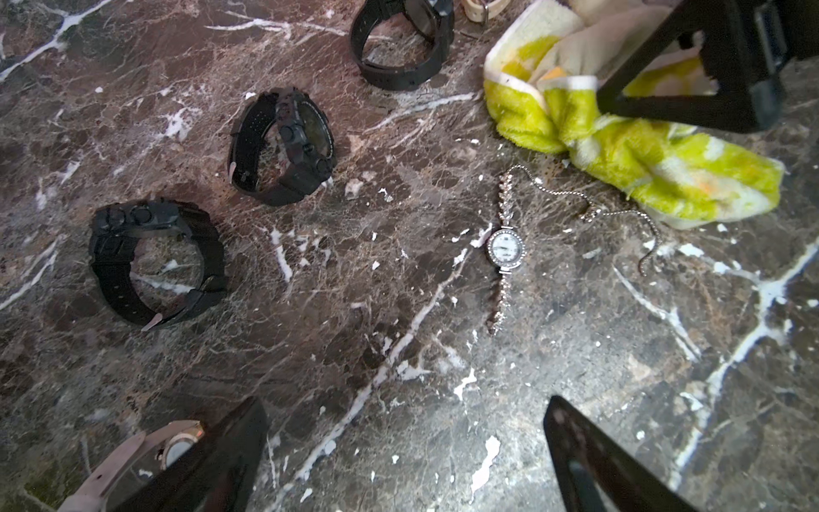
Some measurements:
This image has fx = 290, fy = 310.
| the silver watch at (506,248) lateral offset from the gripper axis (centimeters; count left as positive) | -7.2 |
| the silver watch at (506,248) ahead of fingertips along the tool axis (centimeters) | 11.6 |
